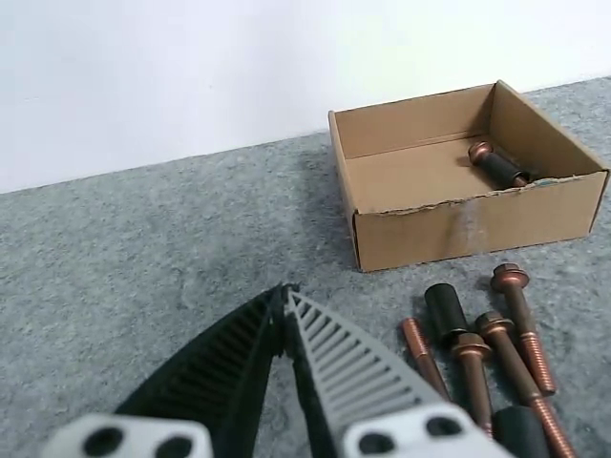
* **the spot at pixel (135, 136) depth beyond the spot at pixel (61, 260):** 9.5 centimetres
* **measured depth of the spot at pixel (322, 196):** 36.7 centimetres
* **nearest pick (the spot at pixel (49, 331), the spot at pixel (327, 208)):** the spot at pixel (49, 331)
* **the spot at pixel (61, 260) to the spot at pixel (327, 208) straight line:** 22.4 centimetres
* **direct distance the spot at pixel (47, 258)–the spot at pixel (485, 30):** 44.9 centimetres
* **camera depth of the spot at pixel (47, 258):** 36.2 centimetres
